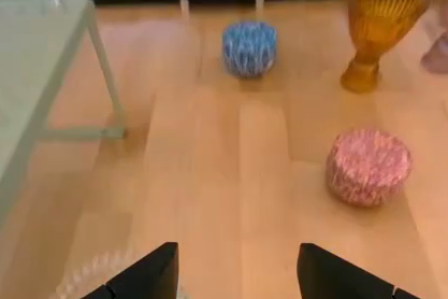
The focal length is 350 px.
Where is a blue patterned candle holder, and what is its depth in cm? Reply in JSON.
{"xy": [248, 36], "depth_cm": 38.8}
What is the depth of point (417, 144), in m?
0.334
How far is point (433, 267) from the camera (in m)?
0.263
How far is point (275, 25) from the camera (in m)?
0.468
